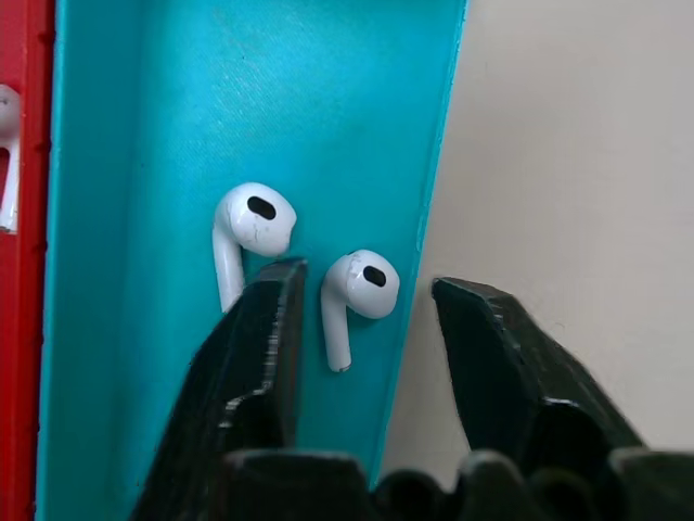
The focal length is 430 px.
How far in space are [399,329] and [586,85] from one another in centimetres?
8.1

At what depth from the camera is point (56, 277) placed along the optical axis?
0.068 metres

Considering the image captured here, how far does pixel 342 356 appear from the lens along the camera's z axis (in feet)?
0.334

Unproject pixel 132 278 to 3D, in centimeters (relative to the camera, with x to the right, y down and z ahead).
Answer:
(-4.8, 0.4, 9.9)

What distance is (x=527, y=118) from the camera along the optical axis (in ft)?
0.362

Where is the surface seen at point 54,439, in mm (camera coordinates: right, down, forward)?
(-50, 31, 74)

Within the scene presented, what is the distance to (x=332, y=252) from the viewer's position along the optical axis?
105 millimetres

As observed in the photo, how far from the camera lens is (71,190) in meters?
0.070

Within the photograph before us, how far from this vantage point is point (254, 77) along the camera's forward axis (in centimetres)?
10.1

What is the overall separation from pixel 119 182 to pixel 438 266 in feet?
0.252

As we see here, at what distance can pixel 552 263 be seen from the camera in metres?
0.116

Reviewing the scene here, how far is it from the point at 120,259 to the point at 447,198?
0.079m

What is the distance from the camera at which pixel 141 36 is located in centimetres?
9.2

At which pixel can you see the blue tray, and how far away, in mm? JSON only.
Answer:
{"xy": [163, 107], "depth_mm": 97}

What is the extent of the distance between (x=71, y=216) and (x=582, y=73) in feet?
0.404

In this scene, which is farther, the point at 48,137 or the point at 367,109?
the point at 367,109

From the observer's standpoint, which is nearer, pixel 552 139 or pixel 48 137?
pixel 48 137
